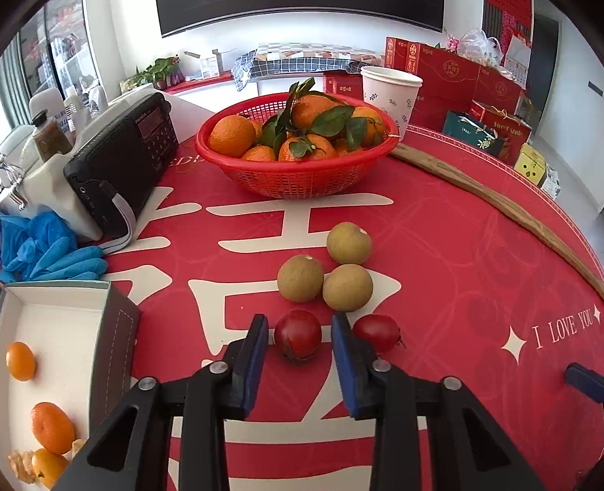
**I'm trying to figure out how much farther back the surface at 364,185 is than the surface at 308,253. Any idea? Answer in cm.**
4.4

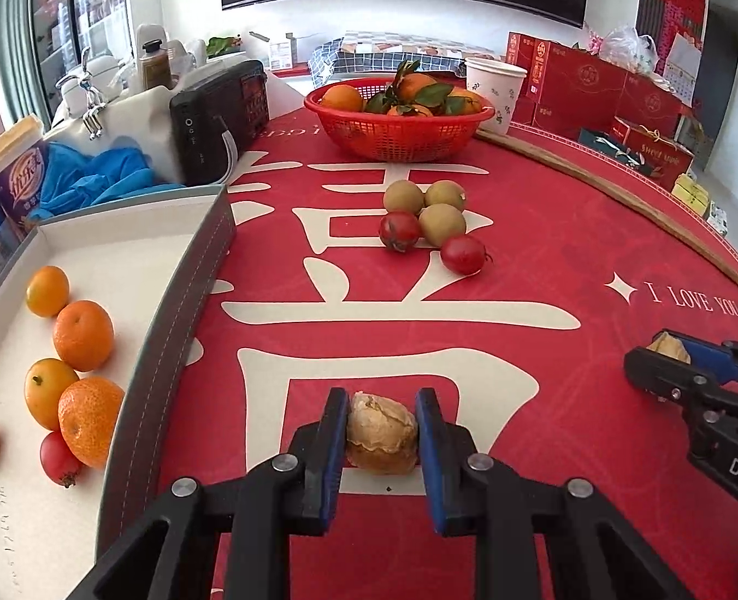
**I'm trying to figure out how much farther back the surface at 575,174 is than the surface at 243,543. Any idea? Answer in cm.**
21.8

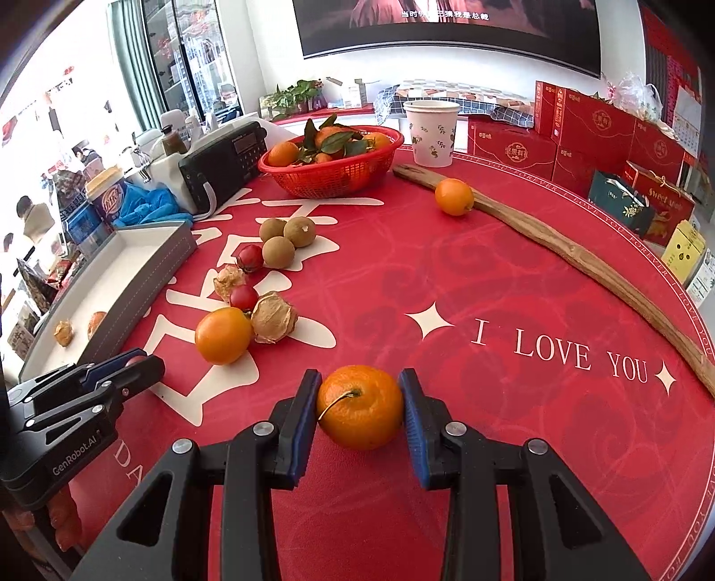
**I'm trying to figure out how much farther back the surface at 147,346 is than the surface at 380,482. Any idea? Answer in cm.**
7.1

